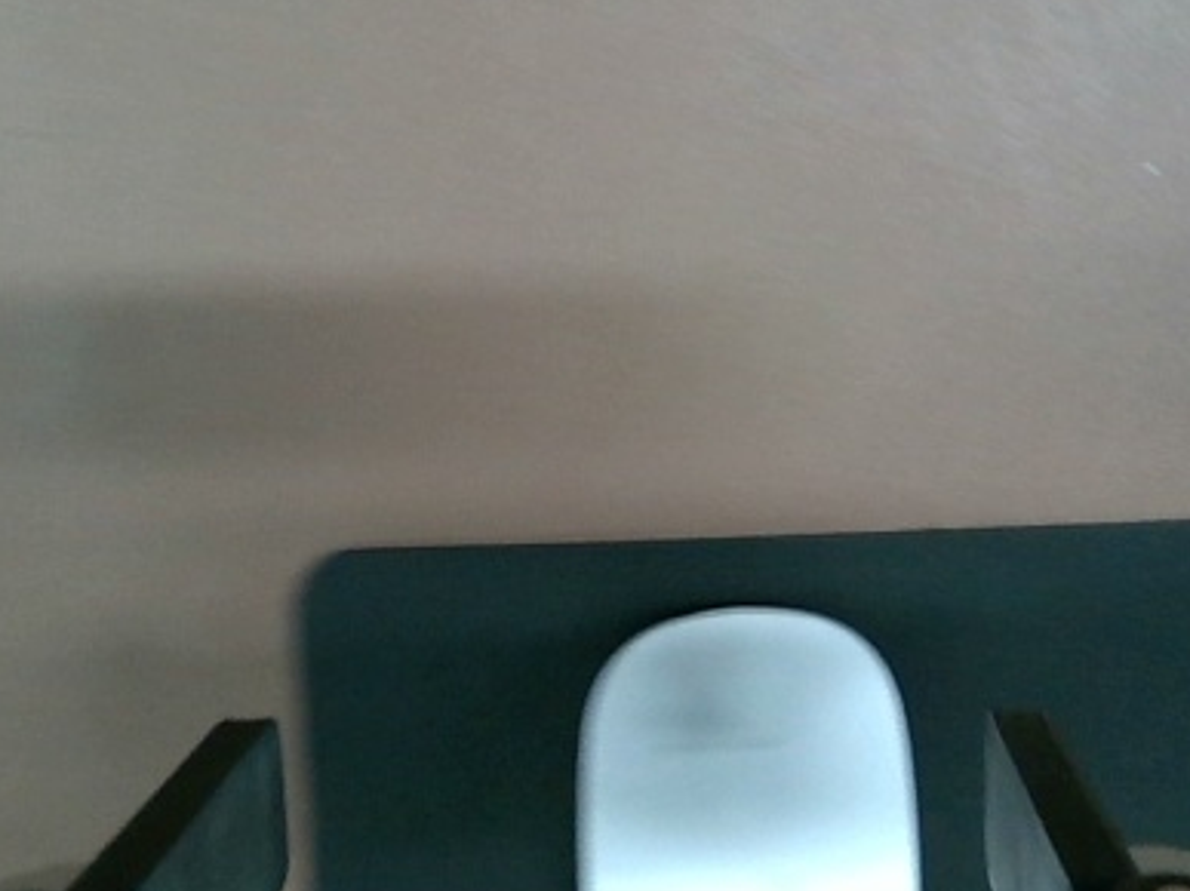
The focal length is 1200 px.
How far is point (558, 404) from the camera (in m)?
0.217
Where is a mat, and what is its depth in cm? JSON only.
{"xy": [447, 769], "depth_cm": 22.2}
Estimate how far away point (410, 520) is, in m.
0.218
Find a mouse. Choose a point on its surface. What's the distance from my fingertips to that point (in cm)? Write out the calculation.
Where the fingertips would meet: at (642, 737), depth ≈ 16.4 cm
Mouse: at (745, 781), depth ≈ 20.9 cm
Forward = object depth - fingertip depth = 20.9 - 16.4 = 4.5 cm
Right of the fingertips ≈ 1.5 cm
Down from the fingertips ≈ 2.5 cm
Total distance = sqrt(forward^2 + right^2 + down^2) = sqrt(4.5^2 + 1.5^2 + 2.5^2) = 5.4 cm
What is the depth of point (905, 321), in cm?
22.0
